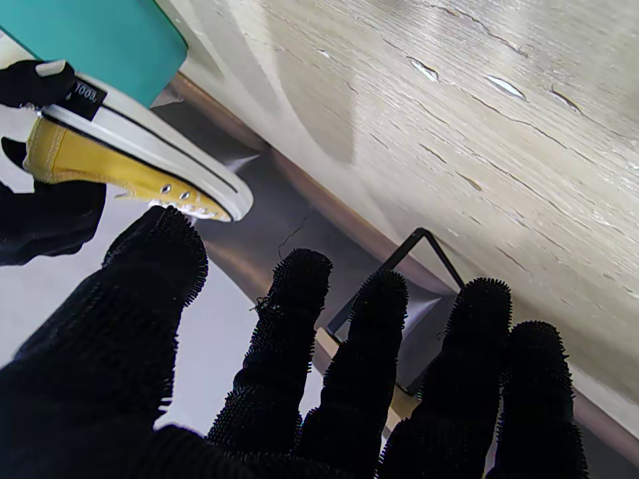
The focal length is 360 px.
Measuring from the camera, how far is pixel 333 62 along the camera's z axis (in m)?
0.249

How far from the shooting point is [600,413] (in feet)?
1.365

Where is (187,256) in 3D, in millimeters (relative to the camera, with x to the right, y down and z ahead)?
(-30, 4, 83)

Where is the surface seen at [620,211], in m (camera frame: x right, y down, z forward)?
(0.133, -0.012, 0.159)

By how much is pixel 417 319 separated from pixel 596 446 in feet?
0.817

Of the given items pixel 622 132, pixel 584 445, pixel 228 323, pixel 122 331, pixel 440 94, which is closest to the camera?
pixel 122 331

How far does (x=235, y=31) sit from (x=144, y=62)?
0.675 feet

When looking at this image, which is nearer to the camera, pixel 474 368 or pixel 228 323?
pixel 474 368

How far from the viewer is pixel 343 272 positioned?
1.862ft

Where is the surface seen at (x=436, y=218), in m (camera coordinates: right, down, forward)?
(0.110, -0.019, 0.341)

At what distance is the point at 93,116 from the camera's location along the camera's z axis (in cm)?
20.8

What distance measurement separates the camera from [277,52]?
31.4 centimetres

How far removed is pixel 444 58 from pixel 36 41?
438 mm

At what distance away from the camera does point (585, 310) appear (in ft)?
0.850

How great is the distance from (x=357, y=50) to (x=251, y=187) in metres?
0.456

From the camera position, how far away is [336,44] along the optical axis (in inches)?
8.99

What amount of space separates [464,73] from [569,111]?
4.7cm

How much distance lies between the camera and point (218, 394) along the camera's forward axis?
558mm

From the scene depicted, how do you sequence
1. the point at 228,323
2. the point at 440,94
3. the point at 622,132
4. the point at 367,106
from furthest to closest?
the point at 228,323 > the point at 367,106 > the point at 440,94 > the point at 622,132

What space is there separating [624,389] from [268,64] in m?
0.445

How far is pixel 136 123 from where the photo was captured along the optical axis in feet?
0.727

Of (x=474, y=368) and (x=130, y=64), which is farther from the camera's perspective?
(x=130, y=64)
